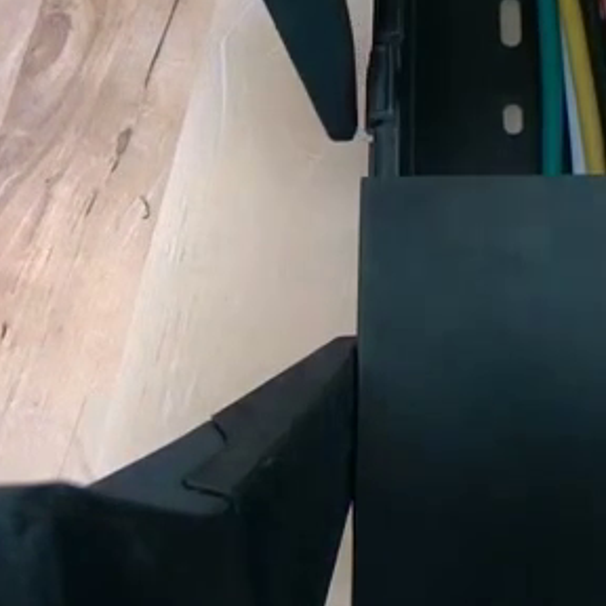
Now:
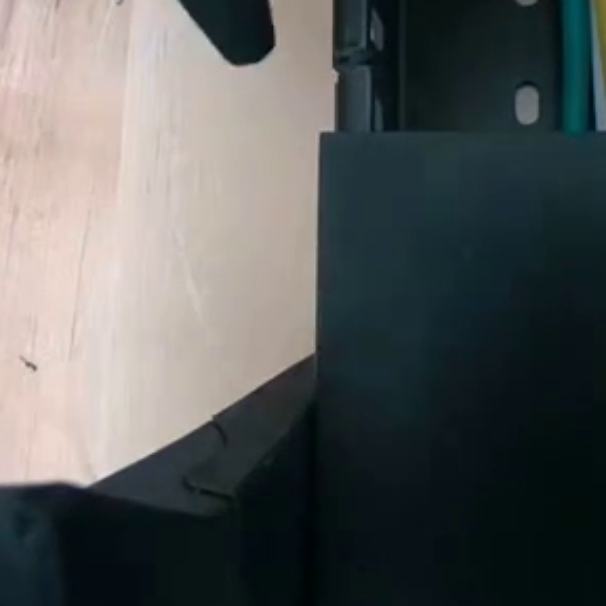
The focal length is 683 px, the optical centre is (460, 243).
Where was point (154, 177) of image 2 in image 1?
[151, 380]
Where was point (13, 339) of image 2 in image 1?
out of view
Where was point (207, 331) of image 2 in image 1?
hidden
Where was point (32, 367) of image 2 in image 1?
out of view
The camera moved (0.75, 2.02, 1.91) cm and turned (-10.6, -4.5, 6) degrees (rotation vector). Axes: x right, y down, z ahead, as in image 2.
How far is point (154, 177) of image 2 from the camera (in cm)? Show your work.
Same point in image 1: (151, 380)
Lens distortion: small
With the camera's turn undone = (151, 380) rotated by (10.6, 4.5, -6) degrees = (228, 277)
Shift in y = 277 - 177 = 100 px
Pixels from centre = 277 - 243 = 34 px
Depth = (focal length * move down - pixels from centre * move ahead) / shift = (683 * 2.02 - 34 * 1.91) / 100 = (1379.66 - 64.94) / 100 = 1314.72 / 100 = 13.1 cm
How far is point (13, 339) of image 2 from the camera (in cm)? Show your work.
Same point in image 1: out of view, so can't triangulate
Estimated depth ~ 12.9 cm
